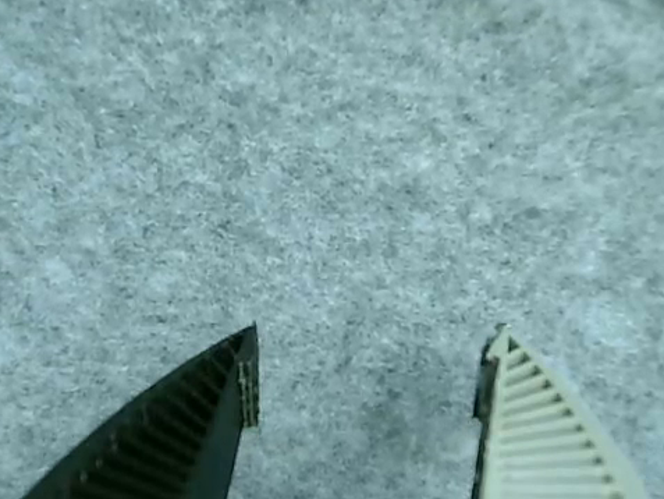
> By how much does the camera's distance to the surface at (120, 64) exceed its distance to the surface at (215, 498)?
Around 2.1 centimeters deeper.
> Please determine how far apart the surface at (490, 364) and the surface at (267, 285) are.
Around 5.1 centimeters, point to point.
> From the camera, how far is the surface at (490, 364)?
11.7 centimeters from the camera.
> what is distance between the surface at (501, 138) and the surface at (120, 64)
Somewhere around 8.0 centimeters.
